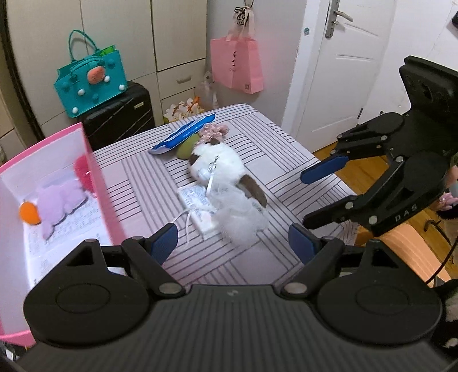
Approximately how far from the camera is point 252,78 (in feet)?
2.96

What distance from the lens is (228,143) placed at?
43.1 cm

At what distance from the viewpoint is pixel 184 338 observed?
0.120ft

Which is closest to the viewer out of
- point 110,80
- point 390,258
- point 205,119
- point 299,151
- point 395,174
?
point 390,258

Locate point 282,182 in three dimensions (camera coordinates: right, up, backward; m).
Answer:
(0.089, -0.010, -0.369)

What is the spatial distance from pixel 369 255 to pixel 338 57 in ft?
3.66

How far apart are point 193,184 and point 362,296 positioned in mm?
301

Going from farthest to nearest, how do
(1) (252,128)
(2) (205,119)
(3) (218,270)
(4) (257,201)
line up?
(1) (252,128), (2) (205,119), (4) (257,201), (3) (218,270)

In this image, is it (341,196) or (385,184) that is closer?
(385,184)

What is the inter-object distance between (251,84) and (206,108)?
17.77 inches

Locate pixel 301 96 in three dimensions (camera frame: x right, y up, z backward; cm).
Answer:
(33.2, 37.8, -92.4)

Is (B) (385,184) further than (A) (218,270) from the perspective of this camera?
No

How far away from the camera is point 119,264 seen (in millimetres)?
85

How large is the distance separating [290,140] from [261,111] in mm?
665

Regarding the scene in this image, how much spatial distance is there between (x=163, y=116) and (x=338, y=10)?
1.16 m

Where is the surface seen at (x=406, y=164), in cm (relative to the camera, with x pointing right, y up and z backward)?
(14.3, 0.9, -13.1)

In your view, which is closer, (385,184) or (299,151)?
(385,184)

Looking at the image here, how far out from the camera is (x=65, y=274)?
51 millimetres

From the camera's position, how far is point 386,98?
48.22 inches

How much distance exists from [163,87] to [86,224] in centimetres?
105.6

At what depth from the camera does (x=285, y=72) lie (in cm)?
82.4

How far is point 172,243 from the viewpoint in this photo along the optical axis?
0.14 metres

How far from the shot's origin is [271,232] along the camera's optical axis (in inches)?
11.83
